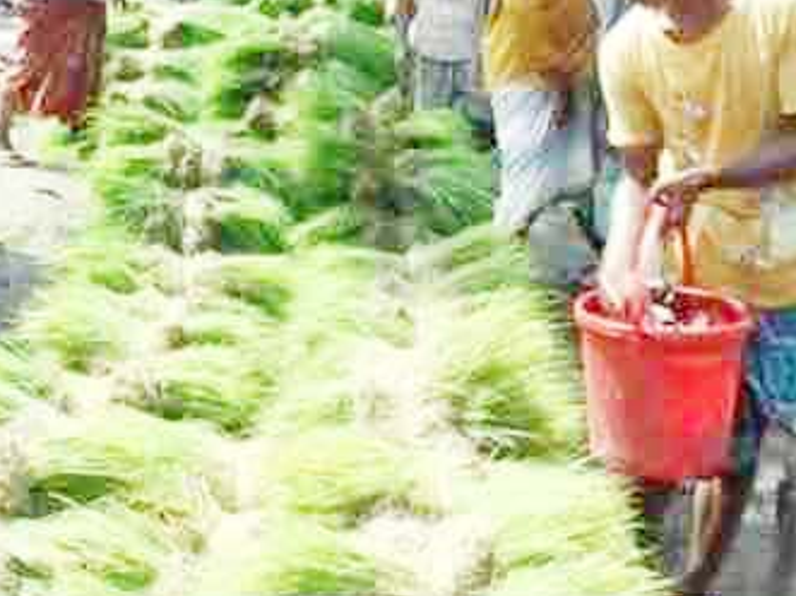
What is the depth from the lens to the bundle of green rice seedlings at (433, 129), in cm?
669.9
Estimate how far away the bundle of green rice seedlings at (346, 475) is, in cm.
368.4
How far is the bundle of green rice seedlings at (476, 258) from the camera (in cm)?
527.0
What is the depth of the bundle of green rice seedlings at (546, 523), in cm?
347.9
